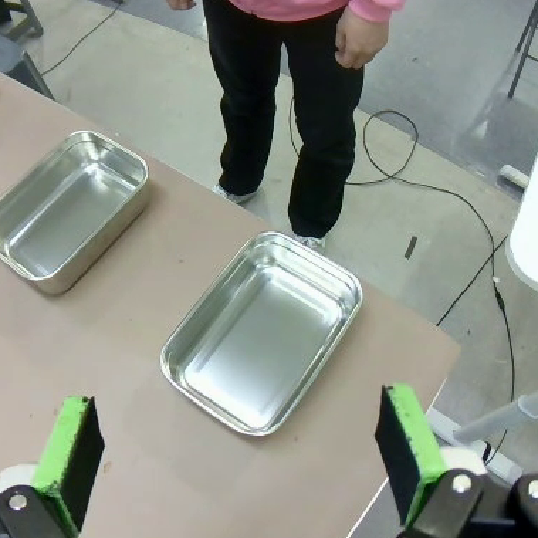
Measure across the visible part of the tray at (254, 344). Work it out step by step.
True size ≈ 13.0 cm
Edges: (207, 291), (319, 371)
Size in the image = √((319 − 207)² + (371 − 291)²) = 138 px
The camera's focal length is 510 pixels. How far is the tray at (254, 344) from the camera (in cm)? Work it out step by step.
Distance from the camera = focal length × true size ÷ size in the image = 510 × 13.0 ÷ 138 = 48.0 cm
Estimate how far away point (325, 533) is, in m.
0.419
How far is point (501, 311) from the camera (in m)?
1.448
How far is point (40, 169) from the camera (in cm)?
57.4
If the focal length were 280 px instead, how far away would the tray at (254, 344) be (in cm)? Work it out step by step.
Distance from the camera = focal length × true size ÷ size in the image = 280 × 13.0 ÷ 138 = 26.4 cm
